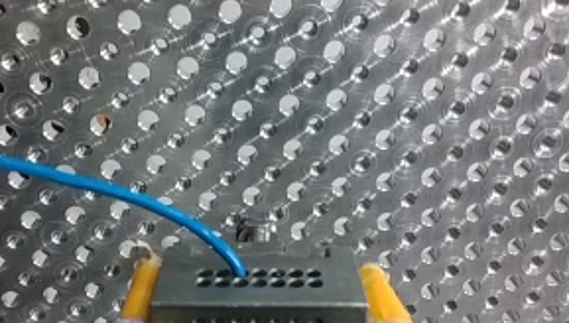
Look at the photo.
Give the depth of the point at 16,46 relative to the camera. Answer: 23.4 cm.
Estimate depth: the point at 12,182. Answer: 25.4 cm.
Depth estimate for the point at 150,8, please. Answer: 23.4 cm.
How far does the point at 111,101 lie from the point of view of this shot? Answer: 24.5 cm.
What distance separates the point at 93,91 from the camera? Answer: 24.3 cm.
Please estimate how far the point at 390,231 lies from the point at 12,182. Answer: 17.1 cm.
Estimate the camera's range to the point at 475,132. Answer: 26.3 cm.
